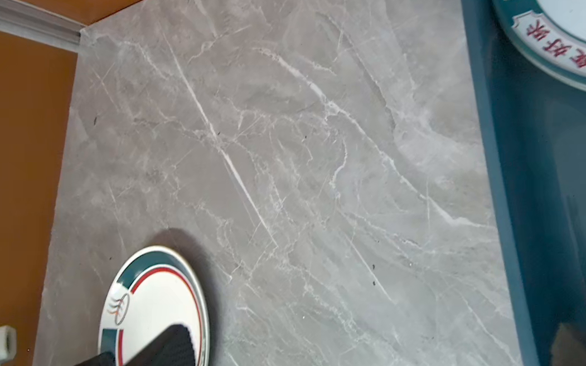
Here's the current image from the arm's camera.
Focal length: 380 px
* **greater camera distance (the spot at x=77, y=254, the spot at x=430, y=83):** spot at x=77, y=254
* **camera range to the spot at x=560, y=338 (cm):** 8.6
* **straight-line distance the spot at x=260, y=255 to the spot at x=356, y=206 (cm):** 12.0
